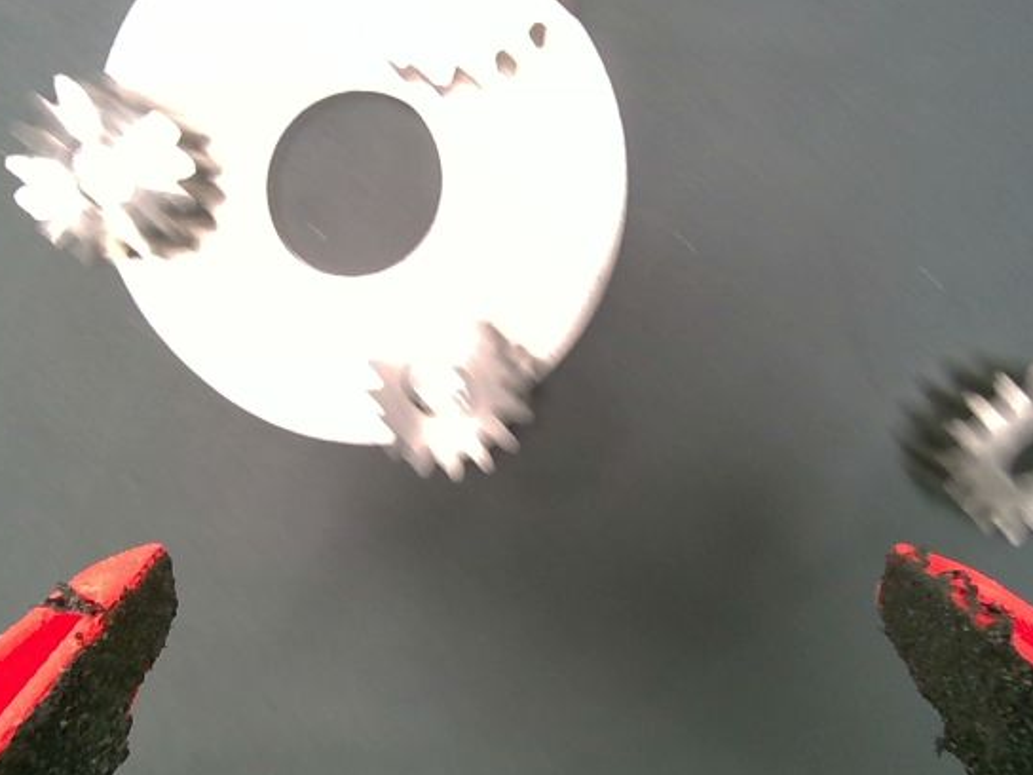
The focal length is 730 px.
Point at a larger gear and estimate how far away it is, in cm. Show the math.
Position in the image: (1005, 468)
Edge pixels: (1003, 375), (1003, 534)
Size in the image = 534 - 375 = 159 px
Real size ≈ 4.5 cm
Depth = focal length * real size / size in the image = 730 * 4.5 / 159 = 20.7 cm
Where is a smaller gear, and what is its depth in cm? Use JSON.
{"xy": [120, 187], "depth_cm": 17.7}
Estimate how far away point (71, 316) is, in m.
0.207
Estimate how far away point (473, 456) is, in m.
0.198
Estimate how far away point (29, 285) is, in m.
0.205
